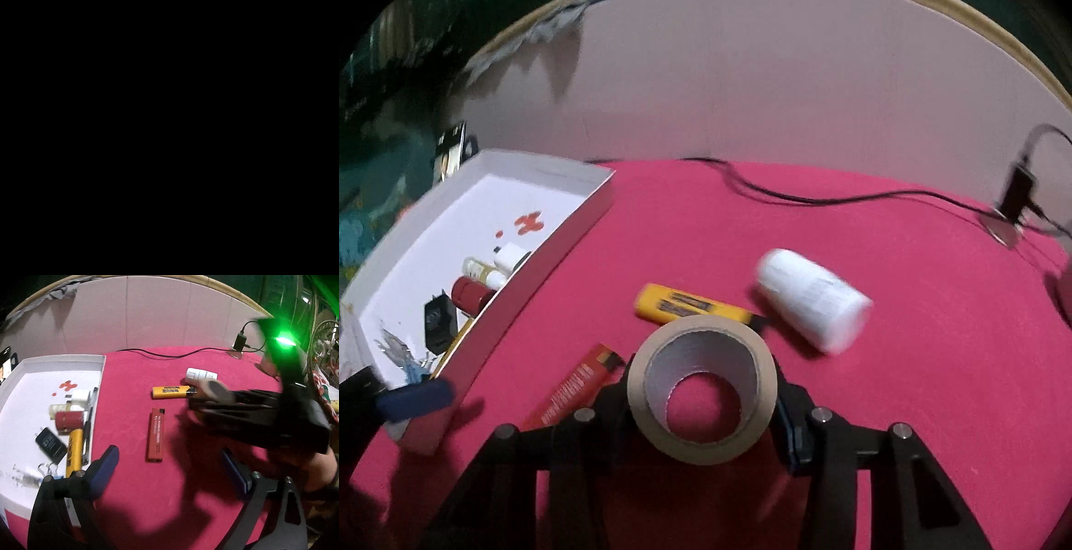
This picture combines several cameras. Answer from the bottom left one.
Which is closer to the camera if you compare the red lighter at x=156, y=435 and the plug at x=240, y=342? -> the red lighter
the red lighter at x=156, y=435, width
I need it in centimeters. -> 1.7 centimeters
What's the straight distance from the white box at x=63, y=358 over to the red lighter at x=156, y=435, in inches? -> 11.0 inches
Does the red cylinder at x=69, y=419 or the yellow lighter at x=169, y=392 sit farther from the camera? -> the yellow lighter
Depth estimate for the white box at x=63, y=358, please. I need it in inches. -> 8.3 inches
